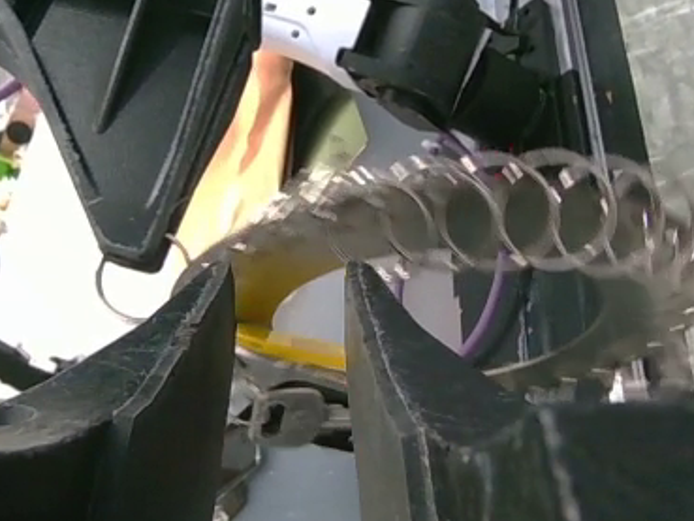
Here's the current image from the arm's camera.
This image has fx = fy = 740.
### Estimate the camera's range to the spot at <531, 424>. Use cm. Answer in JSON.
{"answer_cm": 3.5}

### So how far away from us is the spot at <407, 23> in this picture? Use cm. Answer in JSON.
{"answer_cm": 45.0}

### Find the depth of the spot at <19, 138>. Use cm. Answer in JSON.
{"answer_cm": 260.6}

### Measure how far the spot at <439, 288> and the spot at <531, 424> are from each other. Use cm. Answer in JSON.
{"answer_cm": 53.7}

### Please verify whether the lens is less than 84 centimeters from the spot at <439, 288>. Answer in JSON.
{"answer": true}

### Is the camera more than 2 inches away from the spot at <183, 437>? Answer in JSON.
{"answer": true}

